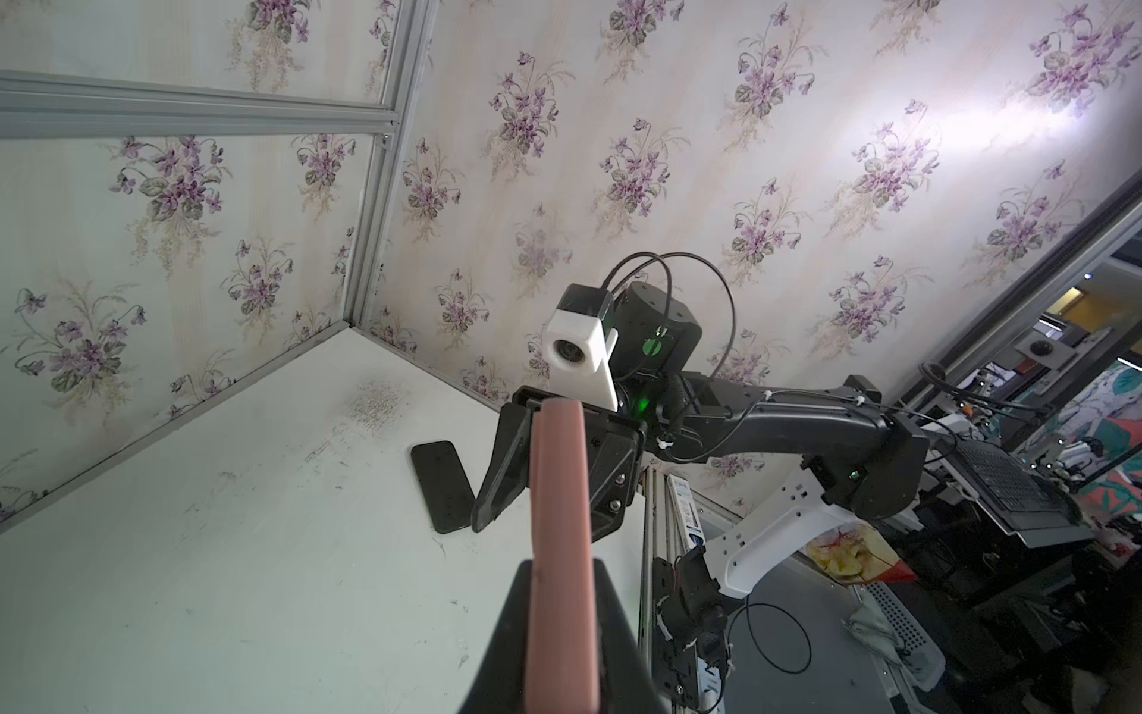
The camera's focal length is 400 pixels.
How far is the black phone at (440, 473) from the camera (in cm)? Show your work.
Real size ≈ 14.7 cm
Opposite edges: (430, 442), (459, 528)
Size in pixels = sqrt((459 - 430)^2 + (528 - 442)^2) = 91 px
Distance from the camera = focal length * real size / size in pixels = 400 * 14.7 / 91 = 64.6 cm
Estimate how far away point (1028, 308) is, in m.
0.61
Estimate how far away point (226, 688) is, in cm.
38.2
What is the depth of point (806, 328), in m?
0.73
